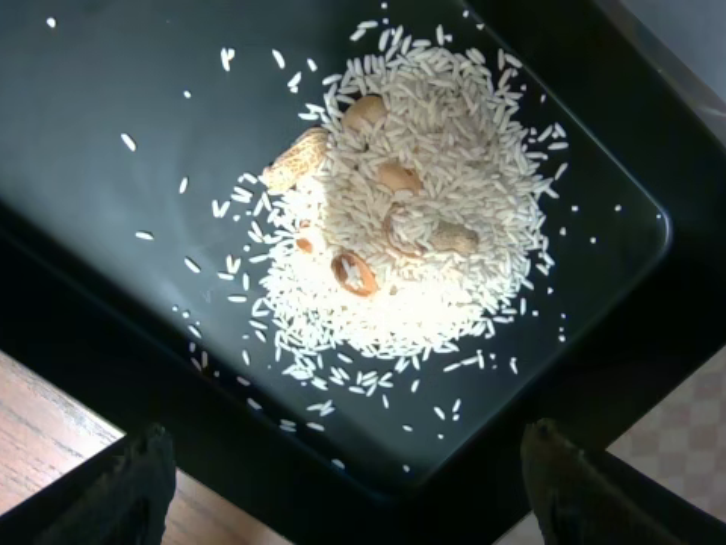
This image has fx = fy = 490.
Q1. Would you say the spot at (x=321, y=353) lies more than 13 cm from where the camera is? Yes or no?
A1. yes

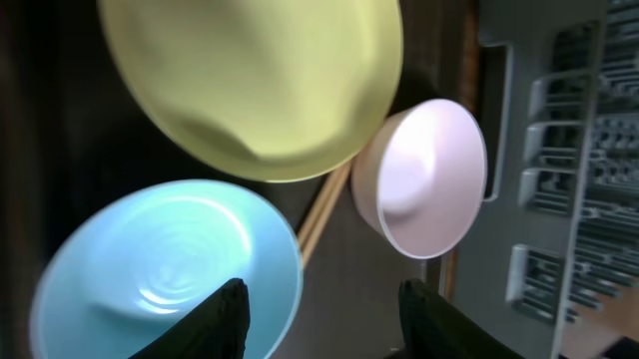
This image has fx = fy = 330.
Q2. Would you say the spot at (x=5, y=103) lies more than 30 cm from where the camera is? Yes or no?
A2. no

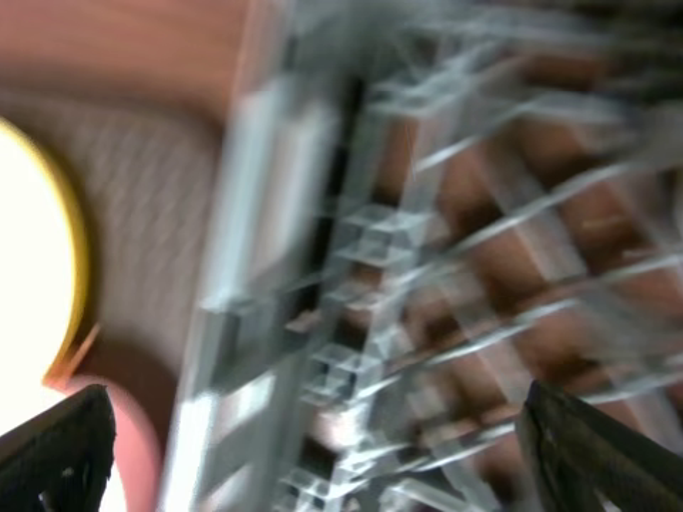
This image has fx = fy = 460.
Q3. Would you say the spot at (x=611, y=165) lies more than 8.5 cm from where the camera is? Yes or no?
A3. yes

